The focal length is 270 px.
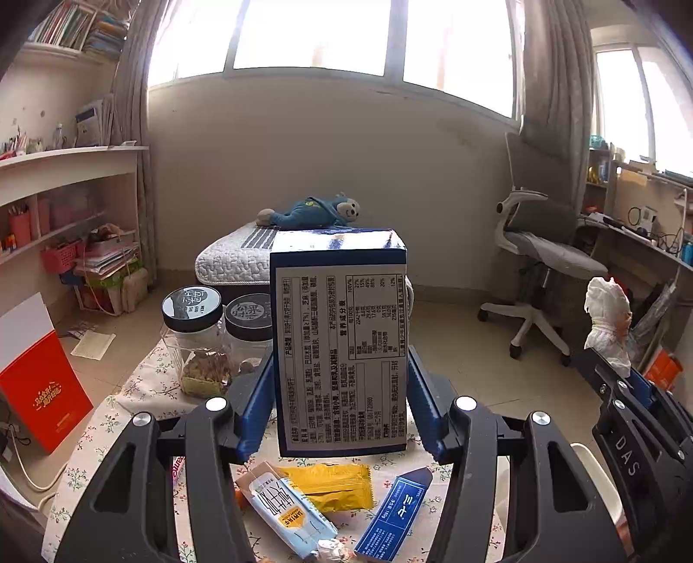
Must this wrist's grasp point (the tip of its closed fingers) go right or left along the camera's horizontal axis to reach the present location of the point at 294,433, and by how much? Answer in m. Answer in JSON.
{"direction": "left", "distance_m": 0.019}

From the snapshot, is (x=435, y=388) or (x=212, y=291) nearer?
(x=435, y=388)

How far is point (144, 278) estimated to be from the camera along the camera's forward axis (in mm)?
1045

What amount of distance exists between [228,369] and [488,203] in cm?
138.8

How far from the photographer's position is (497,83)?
3.147ft

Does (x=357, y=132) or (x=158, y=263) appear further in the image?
(x=158, y=263)

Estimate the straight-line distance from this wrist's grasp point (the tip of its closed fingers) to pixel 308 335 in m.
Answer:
0.034

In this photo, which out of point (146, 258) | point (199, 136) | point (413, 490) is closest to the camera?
point (413, 490)

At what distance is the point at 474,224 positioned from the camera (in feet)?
4.130

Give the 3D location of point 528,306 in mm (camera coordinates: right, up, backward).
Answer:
(946, -101, -1107)

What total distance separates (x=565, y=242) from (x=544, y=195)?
0.532 metres

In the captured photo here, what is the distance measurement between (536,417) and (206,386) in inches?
16.69

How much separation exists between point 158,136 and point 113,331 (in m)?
0.941

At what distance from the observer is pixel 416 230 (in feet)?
4.123

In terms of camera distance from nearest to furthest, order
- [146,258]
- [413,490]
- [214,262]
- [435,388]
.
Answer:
[435,388] → [413,490] → [214,262] → [146,258]

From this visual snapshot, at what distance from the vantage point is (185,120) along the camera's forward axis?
0.926 metres

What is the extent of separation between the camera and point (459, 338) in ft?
3.578

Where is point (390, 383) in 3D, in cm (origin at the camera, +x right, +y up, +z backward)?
(2.0, -3.9, -10.3)

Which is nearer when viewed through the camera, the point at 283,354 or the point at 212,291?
the point at 283,354

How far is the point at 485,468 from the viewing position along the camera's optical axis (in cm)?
5.0

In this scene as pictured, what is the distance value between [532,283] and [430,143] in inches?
35.78

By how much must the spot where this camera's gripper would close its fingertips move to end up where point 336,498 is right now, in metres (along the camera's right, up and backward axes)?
(-0.005, -0.200, -0.098)

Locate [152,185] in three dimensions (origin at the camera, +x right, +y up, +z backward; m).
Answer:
(-0.943, 0.507, -1.023)

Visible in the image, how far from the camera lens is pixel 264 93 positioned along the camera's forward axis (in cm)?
92.9

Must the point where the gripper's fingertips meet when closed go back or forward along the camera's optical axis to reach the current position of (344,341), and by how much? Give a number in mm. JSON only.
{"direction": "back", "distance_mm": 27}

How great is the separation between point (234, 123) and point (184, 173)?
337 mm

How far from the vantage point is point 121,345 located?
75.9 centimetres
